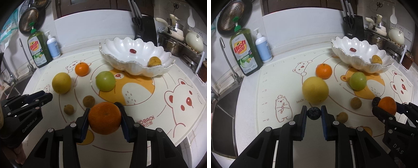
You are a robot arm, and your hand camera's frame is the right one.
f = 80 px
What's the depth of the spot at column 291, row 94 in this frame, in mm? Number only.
201

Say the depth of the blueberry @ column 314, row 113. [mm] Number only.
113

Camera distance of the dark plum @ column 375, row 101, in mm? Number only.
146

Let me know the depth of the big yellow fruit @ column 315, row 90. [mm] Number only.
143

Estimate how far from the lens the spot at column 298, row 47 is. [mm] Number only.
427

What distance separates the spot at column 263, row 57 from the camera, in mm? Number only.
318

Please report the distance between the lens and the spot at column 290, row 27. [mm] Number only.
341

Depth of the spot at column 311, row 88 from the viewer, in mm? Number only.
145

